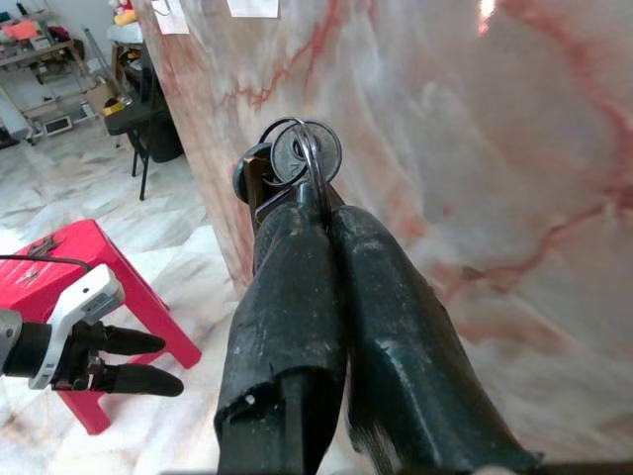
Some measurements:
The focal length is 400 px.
Q: The point at 582,76 or the point at 591,412, farther from camera?
A: point at 591,412
Q: What's the 3D distance the point at 386,43 to the point at 464,83 in m? Just the number.
A: 0.047
Q: Does the point at 219,117 sit beyond the 0.6 m mark from the camera?
A: no
Q: Quick sanity check: the point at 464,83 more than 0.062 m out from the camera?
A: yes
Q: Please tell me whether the point at 386,43 or the point at 618,111 is farther from the camera.
A: point at 386,43
Q: Depth of the point at 574,53 from the viewer in m? Just the number.
A: 0.114
Q: Judging from the image, how far is the point at 219,117 from the point at 574,53 in m? Just the number.
A: 0.394
